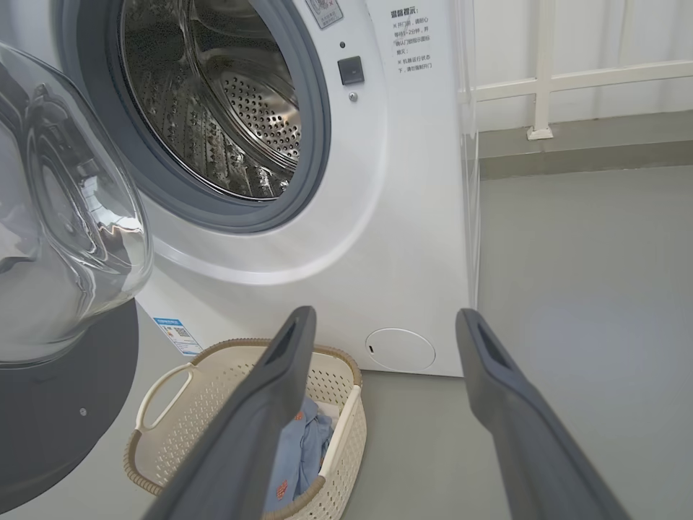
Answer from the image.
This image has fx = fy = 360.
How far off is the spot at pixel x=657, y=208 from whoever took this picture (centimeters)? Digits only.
74.3
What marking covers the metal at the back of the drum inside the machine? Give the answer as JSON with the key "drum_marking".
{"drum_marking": "many small round holes"}
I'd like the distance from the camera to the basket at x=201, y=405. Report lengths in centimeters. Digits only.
53.9
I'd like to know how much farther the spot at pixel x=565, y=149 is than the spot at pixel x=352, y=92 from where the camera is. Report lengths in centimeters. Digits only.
59.7
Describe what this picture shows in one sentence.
Two dark grey gripper fingers reach in front of a white front-loading washing machine with its door open, beside a cream basket holding some blue clothing.
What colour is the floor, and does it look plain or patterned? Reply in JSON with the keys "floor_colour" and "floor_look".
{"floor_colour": "grey", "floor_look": "plain"}
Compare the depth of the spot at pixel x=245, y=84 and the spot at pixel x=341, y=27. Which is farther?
spot at pixel x=245, y=84
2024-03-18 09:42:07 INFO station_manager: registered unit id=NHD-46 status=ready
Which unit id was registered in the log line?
The registered unit id is NHD-46.
